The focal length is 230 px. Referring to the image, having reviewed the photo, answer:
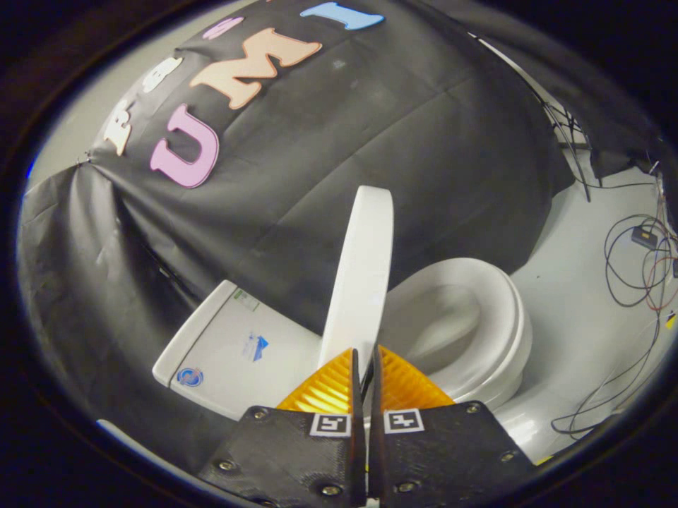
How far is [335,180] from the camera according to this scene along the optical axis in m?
0.614

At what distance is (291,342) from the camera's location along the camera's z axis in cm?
50.0

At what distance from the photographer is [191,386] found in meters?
0.269

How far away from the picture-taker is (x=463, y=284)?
33.4cm

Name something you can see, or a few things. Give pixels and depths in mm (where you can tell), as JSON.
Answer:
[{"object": "tank", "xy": [236, 349], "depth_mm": 394}, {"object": "floor", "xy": [581, 318]}, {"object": "toilet lid", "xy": [361, 276]}, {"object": "seat", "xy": [494, 318], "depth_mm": 256}, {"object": "wall cloth", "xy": [399, 142], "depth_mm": 533}]

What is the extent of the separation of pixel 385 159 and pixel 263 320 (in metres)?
0.556

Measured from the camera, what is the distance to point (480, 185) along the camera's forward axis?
0.549 metres

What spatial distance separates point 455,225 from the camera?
0.622 m

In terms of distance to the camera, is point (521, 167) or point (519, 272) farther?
point (519, 272)

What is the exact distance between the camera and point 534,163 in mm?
490

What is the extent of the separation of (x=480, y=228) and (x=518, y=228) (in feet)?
0.513

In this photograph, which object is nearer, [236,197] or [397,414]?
[397,414]

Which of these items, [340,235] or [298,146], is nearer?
[298,146]

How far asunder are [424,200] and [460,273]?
336mm

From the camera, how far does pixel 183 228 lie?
29.69 inches

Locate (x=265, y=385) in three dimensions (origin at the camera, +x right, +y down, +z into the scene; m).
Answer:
(-0.152, 0.293, 0.371)

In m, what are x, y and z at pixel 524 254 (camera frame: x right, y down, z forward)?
(0.657, -0.007, 0.636)

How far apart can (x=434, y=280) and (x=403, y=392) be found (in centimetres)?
33.4
